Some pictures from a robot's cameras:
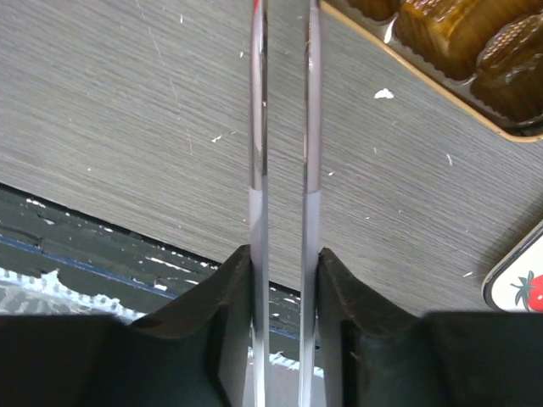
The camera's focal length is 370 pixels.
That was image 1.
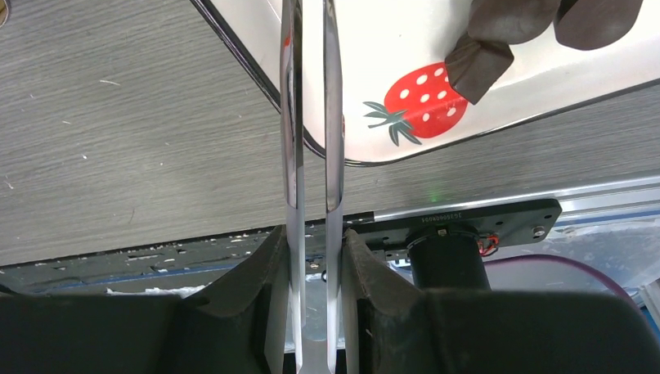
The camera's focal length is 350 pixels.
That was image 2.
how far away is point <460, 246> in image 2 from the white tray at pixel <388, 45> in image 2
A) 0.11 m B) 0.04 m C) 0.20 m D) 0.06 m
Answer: C
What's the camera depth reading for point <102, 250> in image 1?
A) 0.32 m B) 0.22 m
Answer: A
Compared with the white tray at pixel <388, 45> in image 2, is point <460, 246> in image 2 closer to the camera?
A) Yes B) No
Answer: B
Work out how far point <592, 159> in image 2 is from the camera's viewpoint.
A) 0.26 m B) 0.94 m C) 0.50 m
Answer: A
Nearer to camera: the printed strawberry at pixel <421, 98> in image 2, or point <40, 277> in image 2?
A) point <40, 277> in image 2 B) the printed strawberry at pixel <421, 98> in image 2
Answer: B
